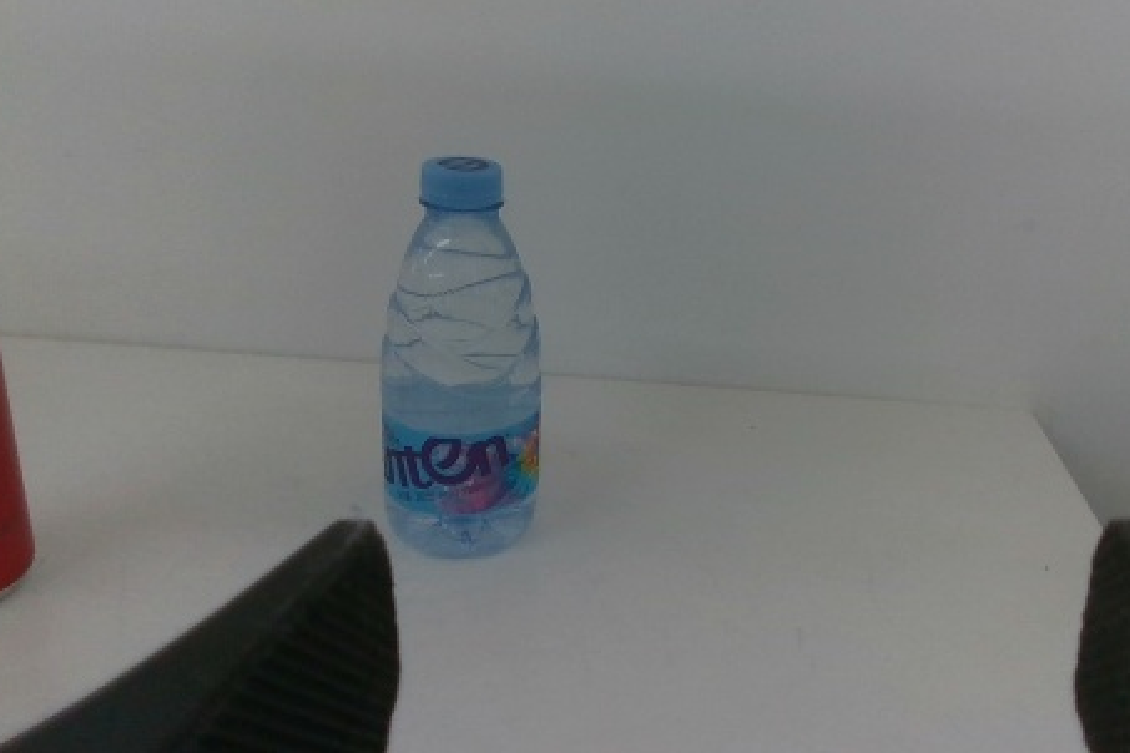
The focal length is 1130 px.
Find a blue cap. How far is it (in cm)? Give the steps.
Position in the image: (462, 180)
Endpoints: (422, 183), (500, 183)
Size in the image = 500 - 422 = 78 px
Actual size ~ 2.9 cm
Distance from the camera = focal length * actual size / size in the image = 1130 * 2.9 / 78 = 42.0 cm
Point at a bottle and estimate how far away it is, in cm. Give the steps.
Position in the image: (462, 380)
Endpoints: (461, 158), (461, 554)
Size in the image = 554 - 158 = 396 px
Actual size ~ 16.4 cm
Distance from the camera = focal length * actual size / size in the image = 1130 * 16.4 / 396 = 46.8 cm
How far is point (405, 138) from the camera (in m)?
0.62
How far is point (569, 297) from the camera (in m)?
0.65
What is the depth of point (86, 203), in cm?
63.4
